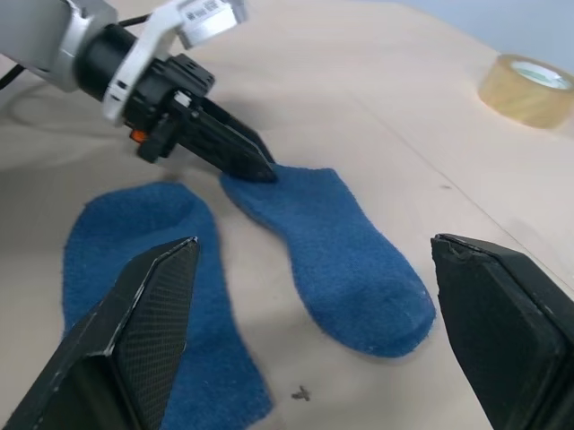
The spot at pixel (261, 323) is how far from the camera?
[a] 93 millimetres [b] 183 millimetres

b

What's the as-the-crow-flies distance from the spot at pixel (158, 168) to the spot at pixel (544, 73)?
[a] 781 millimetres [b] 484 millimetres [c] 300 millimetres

b

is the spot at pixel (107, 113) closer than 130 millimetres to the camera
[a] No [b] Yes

a

